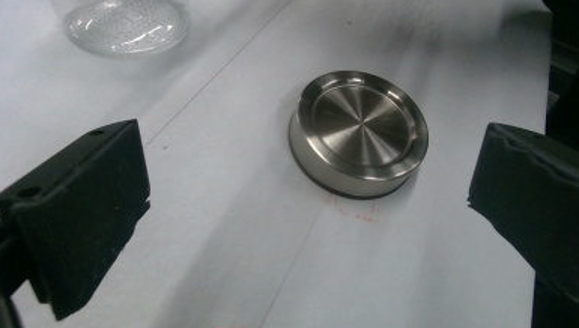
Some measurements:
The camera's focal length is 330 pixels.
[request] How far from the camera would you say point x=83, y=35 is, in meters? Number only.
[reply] 0.194
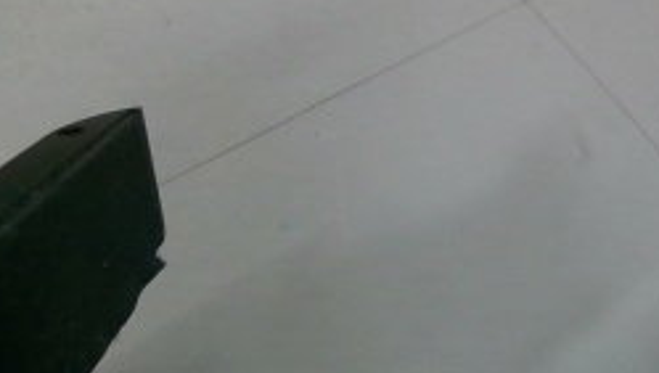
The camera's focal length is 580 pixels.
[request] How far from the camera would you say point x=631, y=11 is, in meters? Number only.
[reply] 0.168
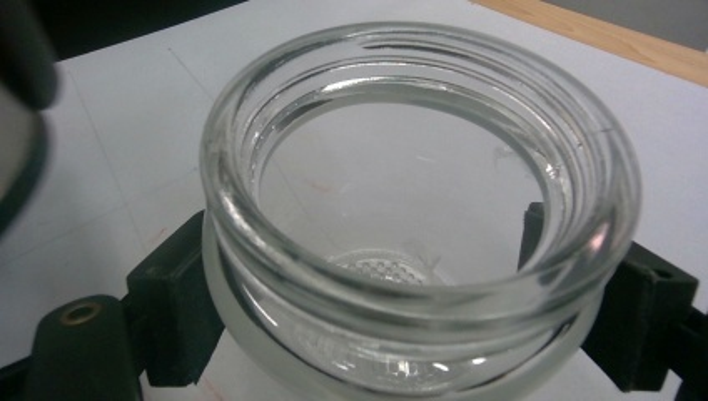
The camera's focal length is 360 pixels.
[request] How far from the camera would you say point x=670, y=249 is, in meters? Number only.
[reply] 0.192
